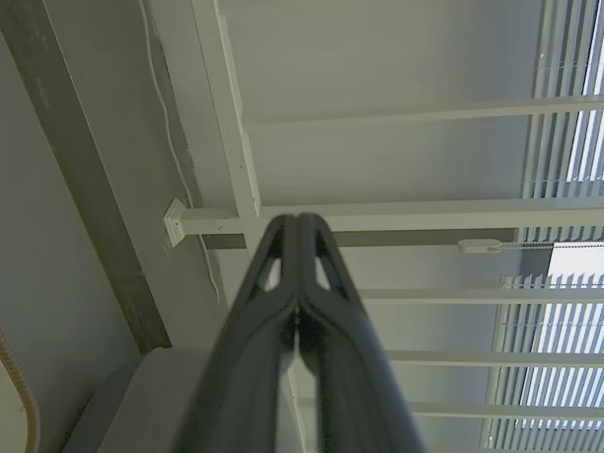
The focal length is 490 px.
Pixel <497, 87> sits 975 millimeters from the camera.
The distance from the camera to pixel <467, 3> is 894 millimeters.
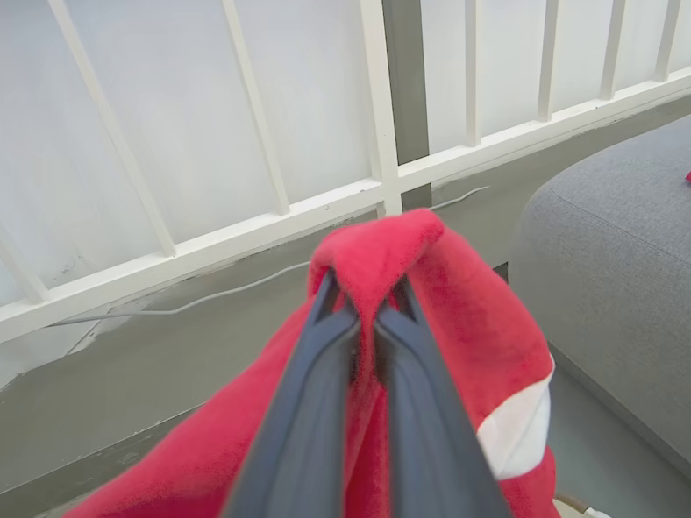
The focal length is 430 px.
Pixel <82, 57> sits 501 millimeters from the camera.
The distance from the camera to pixel <468, 196> is 1060 millimeters.
